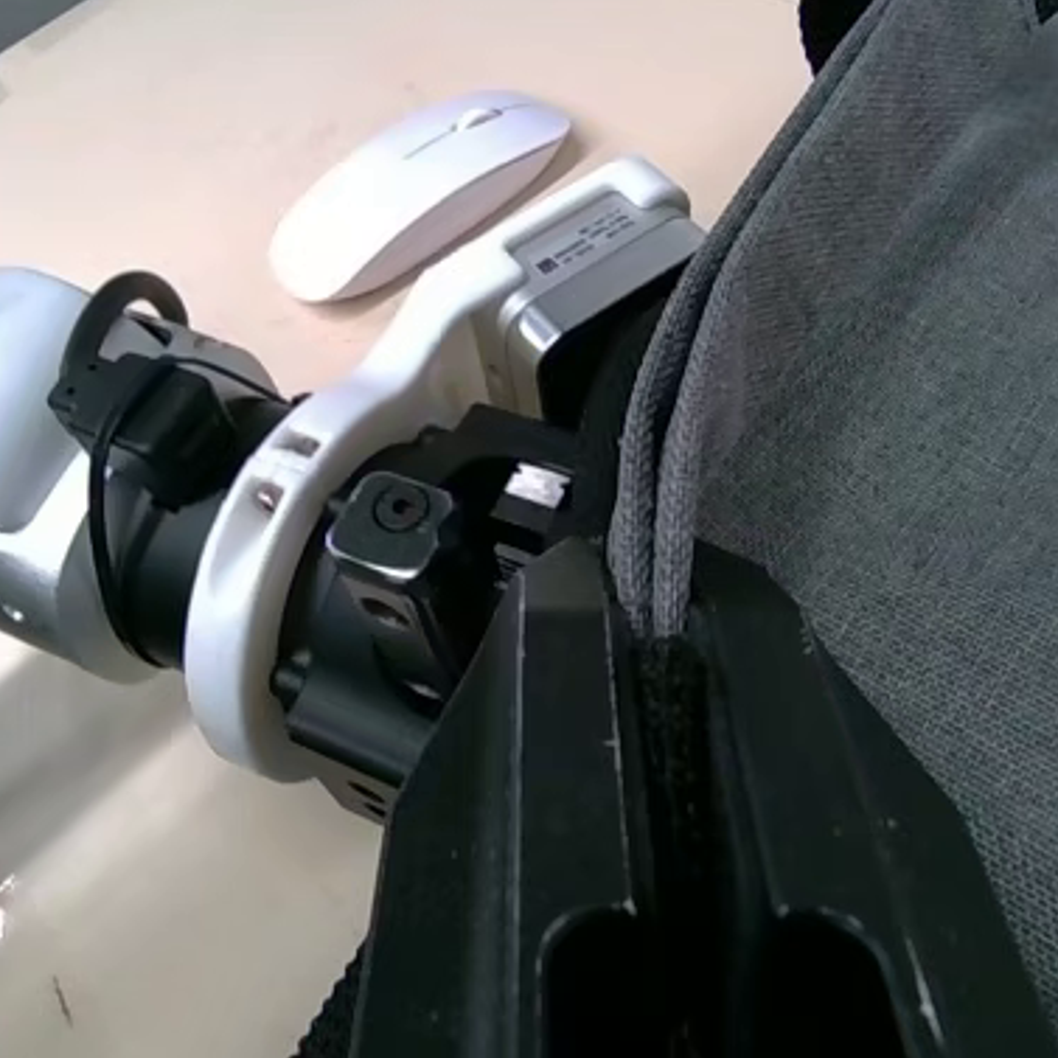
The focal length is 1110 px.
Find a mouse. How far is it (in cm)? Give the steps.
Location: (453, 161)
Edges: (285, 285), (534, 99)
Size in pixels = √((534 − 285)² + (285 − 99)²) = 311 px
Real size ≈ 10.7 cm
Distance from the camera = focal length × real size ÷ size in pixels = 1110 × 10.7 ÷ 311 = 38.2 cm
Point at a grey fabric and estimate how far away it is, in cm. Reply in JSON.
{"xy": [1039, 366], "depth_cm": 11.7}
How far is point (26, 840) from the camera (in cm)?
24.6
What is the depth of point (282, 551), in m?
0.15
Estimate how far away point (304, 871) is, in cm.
21.9
